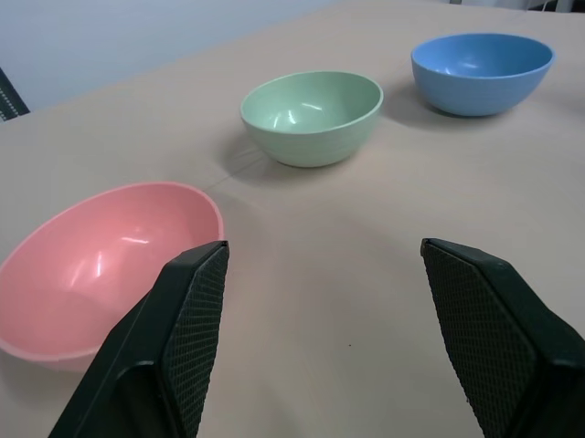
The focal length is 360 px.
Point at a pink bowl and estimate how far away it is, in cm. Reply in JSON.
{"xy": [101, 265], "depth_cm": 25.8}
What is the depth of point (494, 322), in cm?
6.7
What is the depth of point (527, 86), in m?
0.319
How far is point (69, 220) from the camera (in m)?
0.254
